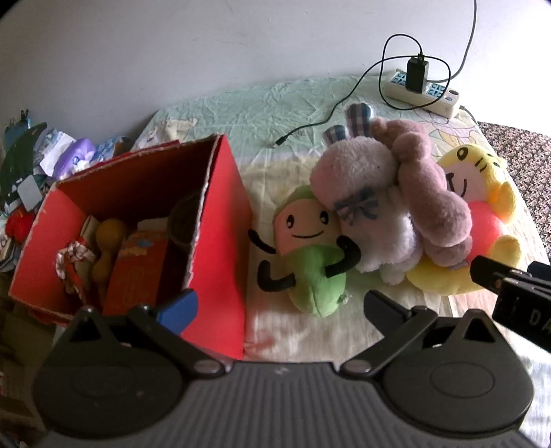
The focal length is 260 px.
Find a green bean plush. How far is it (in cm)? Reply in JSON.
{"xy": [310, 252], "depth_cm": 19.6}
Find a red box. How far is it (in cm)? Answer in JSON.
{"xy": [217, 241], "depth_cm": 19.1}
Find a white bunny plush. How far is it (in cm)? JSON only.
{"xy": [362, 193], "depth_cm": 17.8}
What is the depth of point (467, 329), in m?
0.069
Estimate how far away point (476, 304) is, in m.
0.216
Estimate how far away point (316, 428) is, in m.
0.040
